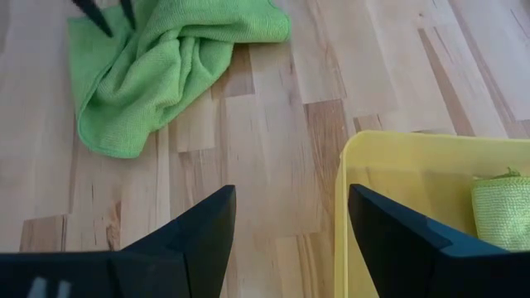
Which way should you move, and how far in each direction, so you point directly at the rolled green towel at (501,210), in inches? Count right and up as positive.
6.0, -2.0
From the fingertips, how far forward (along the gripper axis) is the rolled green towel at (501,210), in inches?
2.5
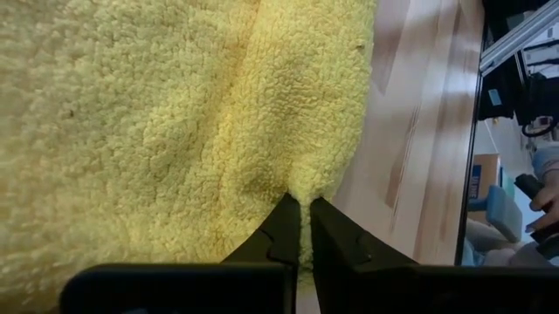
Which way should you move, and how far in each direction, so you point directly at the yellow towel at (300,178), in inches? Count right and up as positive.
-0.1, 0.5
